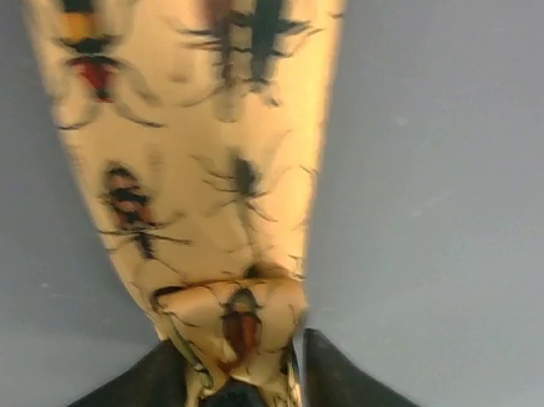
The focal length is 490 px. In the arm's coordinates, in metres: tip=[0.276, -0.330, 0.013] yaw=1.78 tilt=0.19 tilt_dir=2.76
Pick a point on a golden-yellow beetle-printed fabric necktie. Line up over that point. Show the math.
Golden-yellow beetle-printed fabric necktie: at (188, 84)
Spot straight below the gripper: (242, 339)
Gap right in the image ≈ -0.010 m
Gap up in the image ≈ 0.083 m
Image right, in the arm's axes = (cos(yaw), sin(yaw)) = (cos(1.78), sin(1.78)) = (-0.208, 0.978)
Image up, in the arm's axes = (-sin(yaw), cos(yaw)) = (-0.978, -0.208)
Move = gap right × image right + gap up × image up = -0.010 × (-0.208, 0.978) + 0.083 × (-0.978, -0.208) = (-0.079, -0.027) m
Goal = tip + move = (0.276, -0.330) + (-0.079, -0.027) = (0.197, -0.357) m
Length of the move = √((-0.079)² + (-0.027)²) = 0.083 m
Lined up already (within 0.02 m)? 0.083 ≥ 0.02, so no
